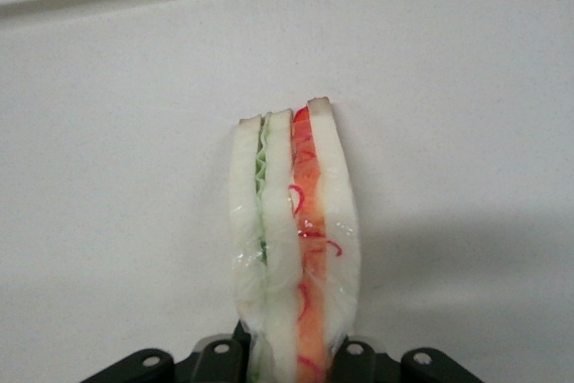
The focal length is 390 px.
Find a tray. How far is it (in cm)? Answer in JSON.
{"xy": [482, 147], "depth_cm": 20.2}
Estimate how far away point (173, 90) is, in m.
0.203
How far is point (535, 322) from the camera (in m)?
0.207
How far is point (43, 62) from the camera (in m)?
0.203
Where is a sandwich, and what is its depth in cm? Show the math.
Position in the image: (292, 238)
Endpoints: (233, 267), (360, 260)
Size in pixels = sqrt((360 - 233)^2 + (267 - 260)^2) = 127 px
Physical size: about 4.3 cm
Depth = focal length * physical size / size in pixels = 390 * 4.3 / 127 = 13.2 cm
